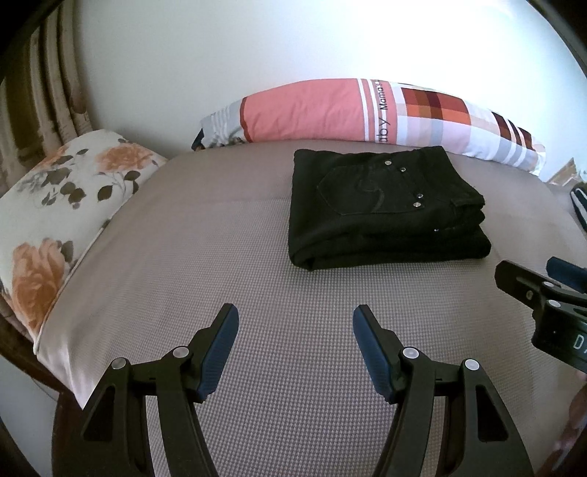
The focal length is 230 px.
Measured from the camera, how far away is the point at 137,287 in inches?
9.55

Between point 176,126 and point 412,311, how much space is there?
787 mm

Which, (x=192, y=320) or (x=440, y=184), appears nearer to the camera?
(x=192, y=320)

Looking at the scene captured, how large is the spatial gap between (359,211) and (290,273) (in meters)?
0.11

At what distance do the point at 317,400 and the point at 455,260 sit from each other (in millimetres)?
217

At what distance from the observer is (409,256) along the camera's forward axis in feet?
0.72

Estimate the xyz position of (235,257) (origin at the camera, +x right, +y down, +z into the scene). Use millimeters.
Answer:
(-70, 10, 262)

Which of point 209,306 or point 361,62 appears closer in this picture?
point 209,306

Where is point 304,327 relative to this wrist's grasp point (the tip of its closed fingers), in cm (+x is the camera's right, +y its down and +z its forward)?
(1.0, 3.6, 6.3)

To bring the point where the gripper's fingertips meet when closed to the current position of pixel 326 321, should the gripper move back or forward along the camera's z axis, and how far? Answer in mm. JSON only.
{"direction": "forward", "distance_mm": 65}

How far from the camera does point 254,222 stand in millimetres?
302

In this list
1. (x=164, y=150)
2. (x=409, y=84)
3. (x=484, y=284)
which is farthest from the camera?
(x=164, y=150)

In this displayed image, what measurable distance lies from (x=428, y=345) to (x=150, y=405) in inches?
10.37

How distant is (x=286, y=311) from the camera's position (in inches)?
8.15

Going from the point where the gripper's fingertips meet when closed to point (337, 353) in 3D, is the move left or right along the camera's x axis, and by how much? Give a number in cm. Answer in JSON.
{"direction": "right", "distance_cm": 3.7}

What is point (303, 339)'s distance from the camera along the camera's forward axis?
186mm

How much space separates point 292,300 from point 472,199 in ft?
0.81

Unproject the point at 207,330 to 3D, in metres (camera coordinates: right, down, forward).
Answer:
(-0.037, 0.035, 0.088)

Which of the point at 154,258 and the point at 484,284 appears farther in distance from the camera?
the point at 154,258

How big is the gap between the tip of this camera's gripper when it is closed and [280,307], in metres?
0.08

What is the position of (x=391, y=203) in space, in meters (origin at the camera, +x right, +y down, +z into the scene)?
(0.120, -0.056, 0.254)

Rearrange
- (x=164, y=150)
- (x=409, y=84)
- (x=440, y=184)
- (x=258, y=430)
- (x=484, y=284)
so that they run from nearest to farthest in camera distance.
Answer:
(x=258, y=430) → (x=484, y=284) → (x=440, y=184) → (x=409, y=84) → (x=164, y=150)

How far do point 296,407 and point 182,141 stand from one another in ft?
2.56

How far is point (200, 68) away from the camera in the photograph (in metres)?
0.45

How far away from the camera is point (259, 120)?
481mm

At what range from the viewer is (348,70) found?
16.22 inches

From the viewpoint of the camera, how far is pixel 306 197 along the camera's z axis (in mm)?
278
